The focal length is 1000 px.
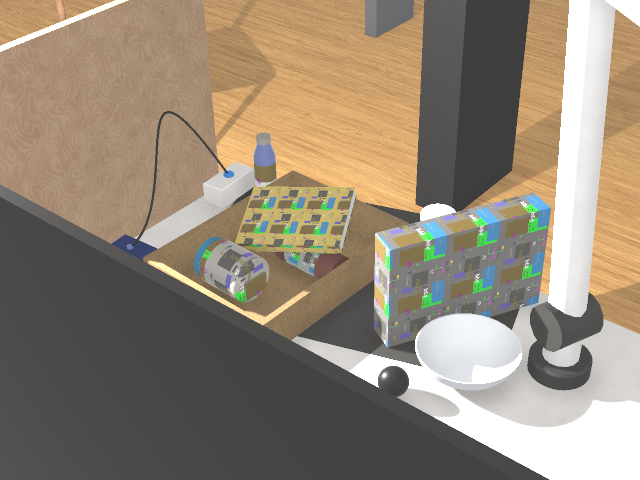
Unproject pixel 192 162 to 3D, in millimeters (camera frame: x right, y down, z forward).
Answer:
(-285, -173, 2228)

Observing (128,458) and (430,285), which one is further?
(430,285)

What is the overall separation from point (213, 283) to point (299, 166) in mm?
2013

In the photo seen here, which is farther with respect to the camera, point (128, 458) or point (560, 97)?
point (560, 97)

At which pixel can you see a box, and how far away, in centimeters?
(459,265), 166.8 centimeters

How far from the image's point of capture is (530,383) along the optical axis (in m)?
1.63

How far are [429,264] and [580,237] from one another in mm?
266

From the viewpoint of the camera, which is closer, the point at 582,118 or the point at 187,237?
the point at 582,118

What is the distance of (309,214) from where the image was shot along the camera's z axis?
6.059ft

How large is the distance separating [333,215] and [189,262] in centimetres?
29.4

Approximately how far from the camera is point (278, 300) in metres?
1.81

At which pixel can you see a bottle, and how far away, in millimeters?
(264, 161), 2036 millimeters

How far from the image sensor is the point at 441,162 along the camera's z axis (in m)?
3.38

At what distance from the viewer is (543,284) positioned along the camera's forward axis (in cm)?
315.9

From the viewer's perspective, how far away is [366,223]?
6.397ft

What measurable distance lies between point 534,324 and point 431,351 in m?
0.18

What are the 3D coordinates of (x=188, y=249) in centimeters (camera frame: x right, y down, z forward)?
(-24.8, 1.8, 187.8)

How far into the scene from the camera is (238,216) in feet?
6.41

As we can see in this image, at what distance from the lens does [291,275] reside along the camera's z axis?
1876mm
